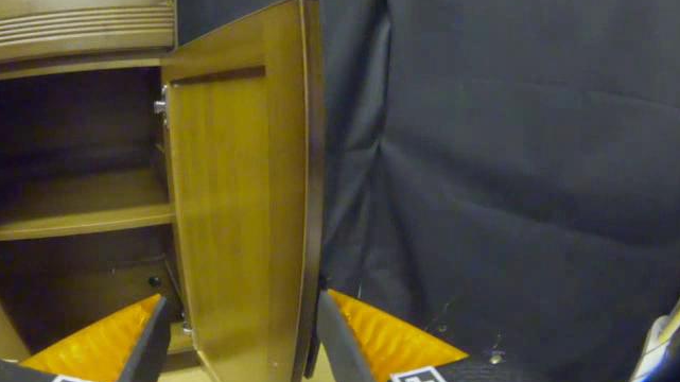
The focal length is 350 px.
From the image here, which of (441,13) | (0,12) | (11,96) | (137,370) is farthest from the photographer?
(441,13)

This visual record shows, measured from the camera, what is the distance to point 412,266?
0.663 metres

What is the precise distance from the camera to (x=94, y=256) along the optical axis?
0.522 metres

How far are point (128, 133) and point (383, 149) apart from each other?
1.659 ft

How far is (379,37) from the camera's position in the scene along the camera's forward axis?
71.8 centimetres

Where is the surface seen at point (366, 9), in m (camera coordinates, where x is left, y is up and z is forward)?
(-0.093, 0.474, 0.704)

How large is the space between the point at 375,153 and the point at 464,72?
0.268 m

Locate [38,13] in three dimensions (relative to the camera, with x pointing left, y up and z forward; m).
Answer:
(0.263, 0.187, 0.178)

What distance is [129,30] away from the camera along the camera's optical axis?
0.779ft

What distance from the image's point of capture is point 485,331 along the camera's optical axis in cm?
53.9

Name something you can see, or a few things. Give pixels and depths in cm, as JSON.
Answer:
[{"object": "double-door shoe cabinet", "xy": [0, 19], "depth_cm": 15.3}, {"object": "wooden inner shelf", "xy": [75, 208], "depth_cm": 32.5}]

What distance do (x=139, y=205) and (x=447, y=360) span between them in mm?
385

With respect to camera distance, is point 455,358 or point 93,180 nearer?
point 455,358

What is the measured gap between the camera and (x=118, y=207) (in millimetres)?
349

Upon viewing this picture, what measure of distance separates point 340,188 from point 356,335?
0.583 metres

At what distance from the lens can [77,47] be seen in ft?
0.700

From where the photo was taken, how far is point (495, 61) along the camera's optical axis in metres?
0.535

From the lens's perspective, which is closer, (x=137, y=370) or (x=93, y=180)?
(x=137, y=370)
